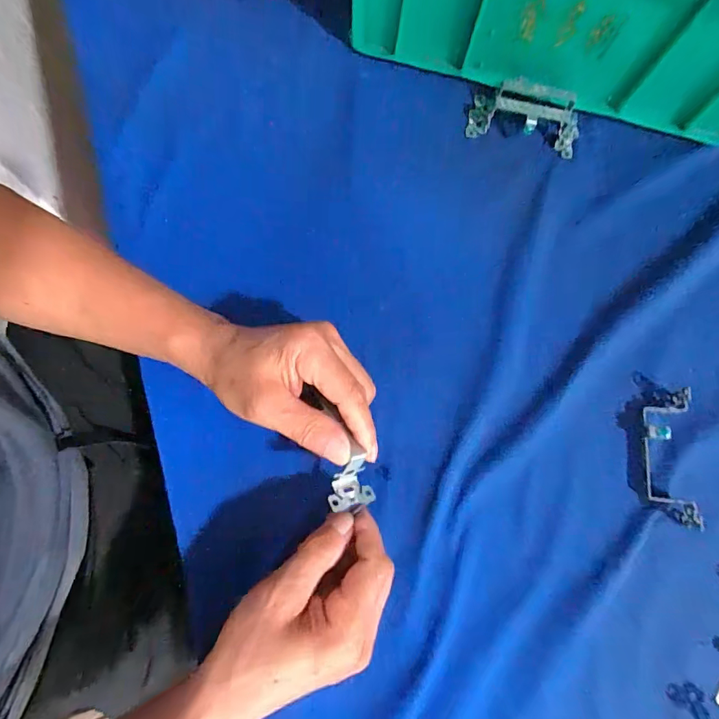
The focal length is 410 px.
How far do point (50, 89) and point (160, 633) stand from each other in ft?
2.76

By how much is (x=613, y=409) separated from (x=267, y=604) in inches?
11.61

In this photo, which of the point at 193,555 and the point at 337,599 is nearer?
the point at 337,599

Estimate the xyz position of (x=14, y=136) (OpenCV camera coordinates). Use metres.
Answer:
(-0.609, -0.394, 0.726)

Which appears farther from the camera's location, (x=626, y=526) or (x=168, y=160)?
(x=168, y=160)

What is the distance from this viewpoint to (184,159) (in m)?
0.74

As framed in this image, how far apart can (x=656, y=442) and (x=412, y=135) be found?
37.7cm

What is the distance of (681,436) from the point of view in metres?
0.33

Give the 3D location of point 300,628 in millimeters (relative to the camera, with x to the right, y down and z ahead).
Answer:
(-32, 148, 226)

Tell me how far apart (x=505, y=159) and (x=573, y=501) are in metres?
0.32

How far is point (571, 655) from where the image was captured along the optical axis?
11.19 inches

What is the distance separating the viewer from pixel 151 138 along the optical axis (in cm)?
74.9

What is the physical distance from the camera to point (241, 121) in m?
0.66

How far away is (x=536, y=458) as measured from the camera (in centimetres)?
32.1

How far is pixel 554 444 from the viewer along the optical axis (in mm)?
323

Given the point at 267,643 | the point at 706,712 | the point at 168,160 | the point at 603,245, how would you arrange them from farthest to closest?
the point at 168,160 > the point at 603,245 > the point at 706,712 > the point at 267,643

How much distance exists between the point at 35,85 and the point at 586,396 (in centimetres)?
93.5

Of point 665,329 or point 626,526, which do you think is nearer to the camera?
point 626,526

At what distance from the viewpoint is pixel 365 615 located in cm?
23.3

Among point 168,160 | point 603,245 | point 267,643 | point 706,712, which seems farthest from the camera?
point 168,160

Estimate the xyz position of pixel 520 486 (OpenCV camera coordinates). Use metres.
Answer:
(0.124, 0.098, 0.317)

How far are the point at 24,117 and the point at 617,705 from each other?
1.08 meters

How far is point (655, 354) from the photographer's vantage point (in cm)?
35.3
